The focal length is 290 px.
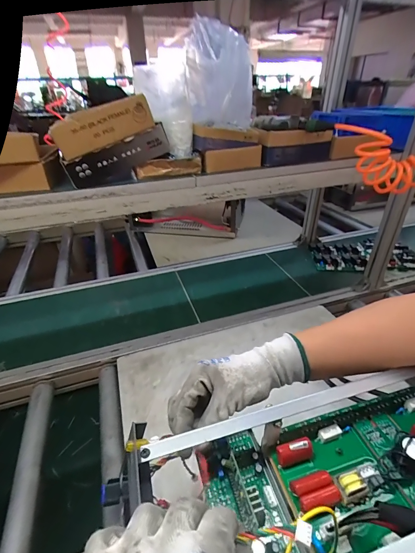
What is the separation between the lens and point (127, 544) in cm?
16.3

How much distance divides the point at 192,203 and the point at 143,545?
0.56 metres

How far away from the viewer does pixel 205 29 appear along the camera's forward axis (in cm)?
54.6

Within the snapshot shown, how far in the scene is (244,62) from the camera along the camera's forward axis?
489 millimetres

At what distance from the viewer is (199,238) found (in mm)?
1312

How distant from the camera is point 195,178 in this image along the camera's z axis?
1.942 ft

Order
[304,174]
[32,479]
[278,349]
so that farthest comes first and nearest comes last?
[304,174] > [32,479] > [278,349]

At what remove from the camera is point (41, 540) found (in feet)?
3.34

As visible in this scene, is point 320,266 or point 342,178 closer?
point 342,178

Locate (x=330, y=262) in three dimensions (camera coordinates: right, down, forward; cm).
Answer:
(44.6, -5.0, 104.9)

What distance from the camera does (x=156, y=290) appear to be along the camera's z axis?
3.130 feet

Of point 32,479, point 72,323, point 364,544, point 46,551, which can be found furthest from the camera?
point 46,551

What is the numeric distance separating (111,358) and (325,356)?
0.57m

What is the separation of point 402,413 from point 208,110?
61.8 centimetres

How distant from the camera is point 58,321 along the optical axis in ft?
2.86

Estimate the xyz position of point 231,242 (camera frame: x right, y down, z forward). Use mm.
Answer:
(103, -150, 1260)

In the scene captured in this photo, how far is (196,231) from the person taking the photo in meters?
1.35

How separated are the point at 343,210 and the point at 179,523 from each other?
166.1 centimetres

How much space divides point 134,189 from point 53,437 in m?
1.30

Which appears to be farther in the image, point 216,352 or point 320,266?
point 320,266

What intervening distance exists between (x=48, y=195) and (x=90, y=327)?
40.5 centimetres

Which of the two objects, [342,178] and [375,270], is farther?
[375,270]

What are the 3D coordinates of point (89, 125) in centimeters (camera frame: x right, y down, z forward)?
(-20.3, -26.0, 49.6)
